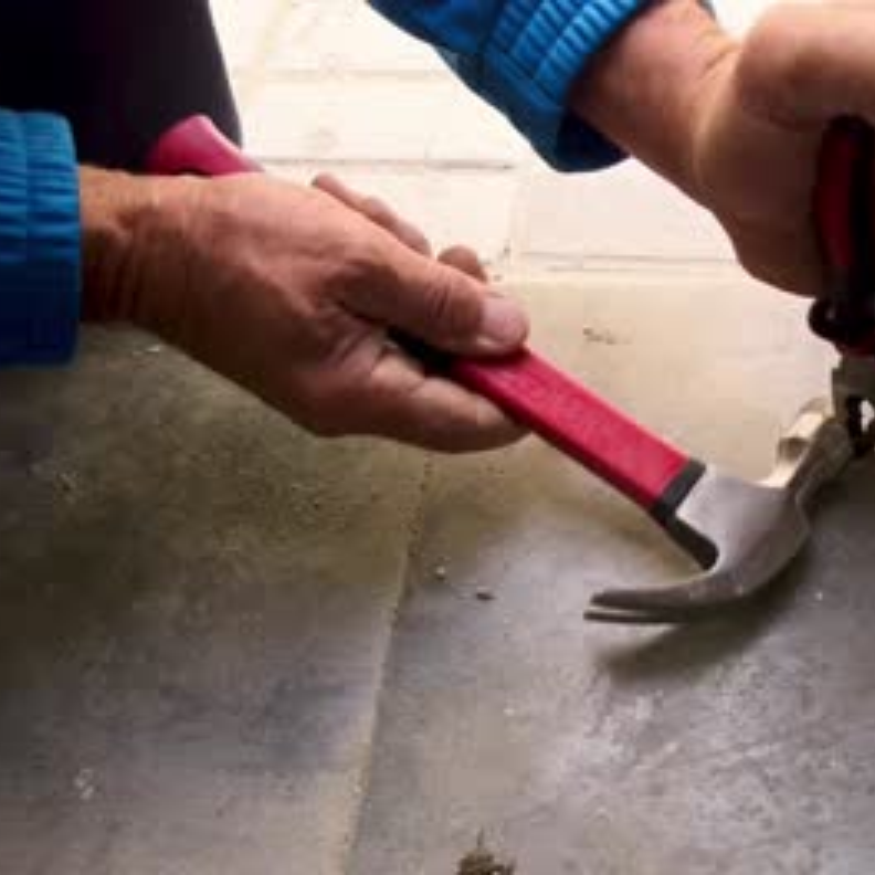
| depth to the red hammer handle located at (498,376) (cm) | 99.0 |
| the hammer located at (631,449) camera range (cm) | 99.6 |
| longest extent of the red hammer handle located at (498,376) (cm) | 23.5 |
